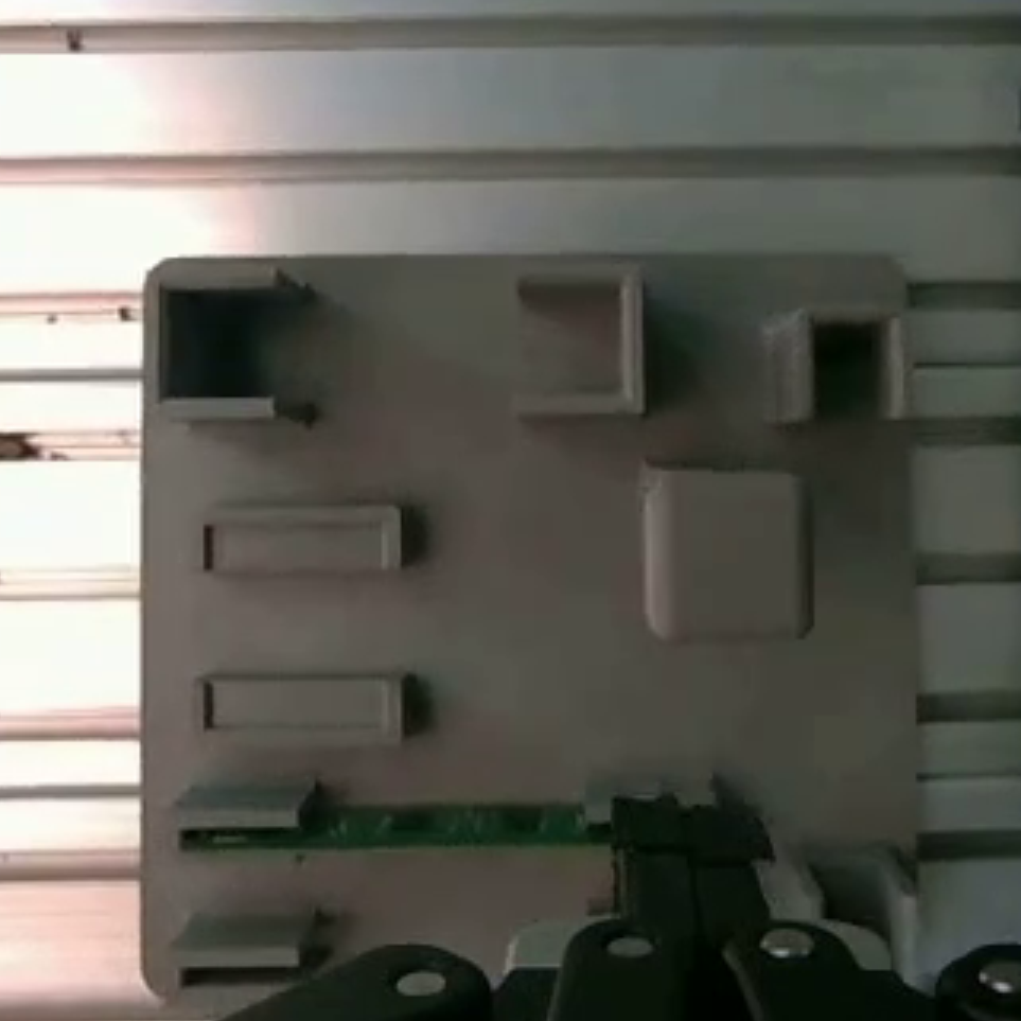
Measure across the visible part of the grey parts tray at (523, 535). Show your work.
Actual size: about 21.6 cm
Opposite edges: (144, 626), (914, 626)
Apparent size = 914 - 144 = 770 px
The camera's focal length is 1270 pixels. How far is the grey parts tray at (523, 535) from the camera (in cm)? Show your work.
Depth = focal length * actual size / apparent size = 1270 * 21.6 / 770 = 35.6 cm
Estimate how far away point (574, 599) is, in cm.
35.3
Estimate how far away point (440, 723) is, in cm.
35.1
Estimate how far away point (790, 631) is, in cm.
21.8
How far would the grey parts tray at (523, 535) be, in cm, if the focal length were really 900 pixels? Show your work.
Depth = focal length * actual size / apparent size = 900 * 21.6 / 770 = 25.2 cm
